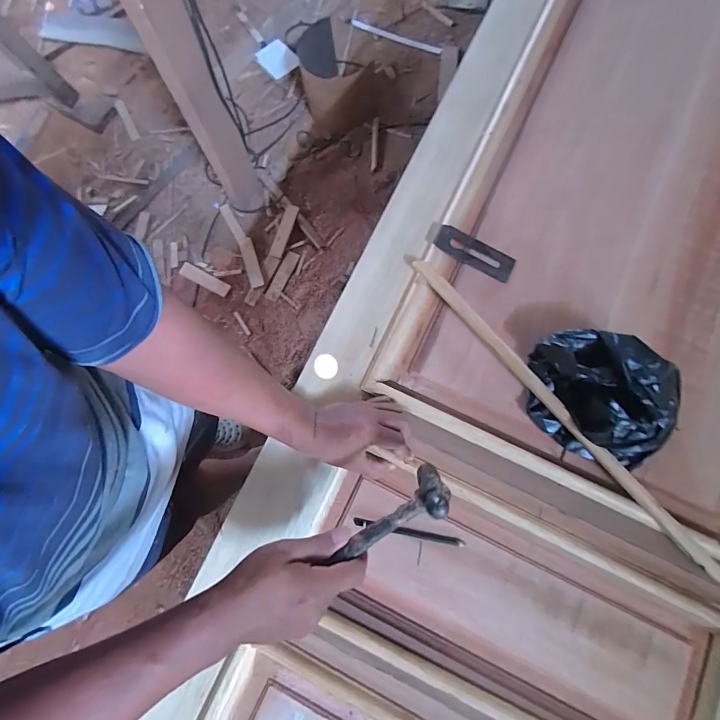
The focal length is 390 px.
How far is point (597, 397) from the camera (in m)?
0.46
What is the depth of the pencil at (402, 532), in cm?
53.2
